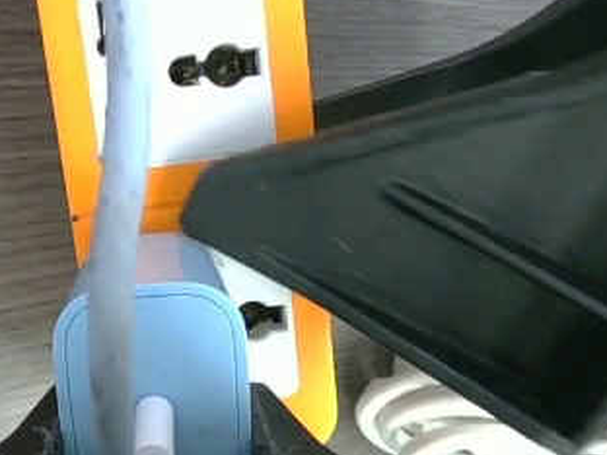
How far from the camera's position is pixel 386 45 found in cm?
25.4

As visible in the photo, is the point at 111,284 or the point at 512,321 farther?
the point at 512,321

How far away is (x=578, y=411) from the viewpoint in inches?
5.24

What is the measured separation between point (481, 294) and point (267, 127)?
0.048 m

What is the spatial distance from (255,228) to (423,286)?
3.1cm

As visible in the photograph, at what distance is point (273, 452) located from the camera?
4.11 inches

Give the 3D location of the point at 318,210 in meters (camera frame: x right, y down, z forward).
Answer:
(0.002, -0.003, 0.136)

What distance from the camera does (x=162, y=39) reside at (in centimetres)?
13.9

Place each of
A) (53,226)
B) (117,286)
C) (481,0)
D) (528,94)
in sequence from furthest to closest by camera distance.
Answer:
(481,0)
(53,226)
(528,94)
(117,286)

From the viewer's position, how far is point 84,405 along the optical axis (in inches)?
4.13

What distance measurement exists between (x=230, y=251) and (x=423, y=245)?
34 millimetres

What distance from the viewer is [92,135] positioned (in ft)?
0.462

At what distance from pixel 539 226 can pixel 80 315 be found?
0.078 m

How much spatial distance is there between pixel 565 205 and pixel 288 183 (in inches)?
1.79

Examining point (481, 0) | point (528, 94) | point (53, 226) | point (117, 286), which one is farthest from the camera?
point (481, 0)

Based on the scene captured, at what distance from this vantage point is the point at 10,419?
18.3 cm

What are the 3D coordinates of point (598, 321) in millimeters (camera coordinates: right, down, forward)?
(49, 16, 135)

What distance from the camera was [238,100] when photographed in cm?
14.2

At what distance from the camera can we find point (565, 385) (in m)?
0.137

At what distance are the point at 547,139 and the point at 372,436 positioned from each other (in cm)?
15.6

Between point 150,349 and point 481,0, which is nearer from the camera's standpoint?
point 150,349

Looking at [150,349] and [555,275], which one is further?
[555,275]

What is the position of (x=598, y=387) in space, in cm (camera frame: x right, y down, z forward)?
(4.8, 2.7, 13.2)
